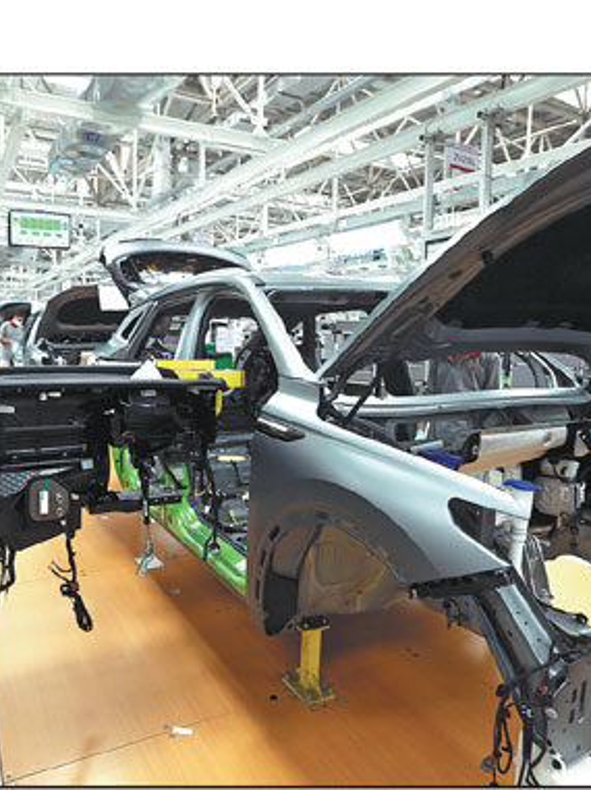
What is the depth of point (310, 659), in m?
2.41
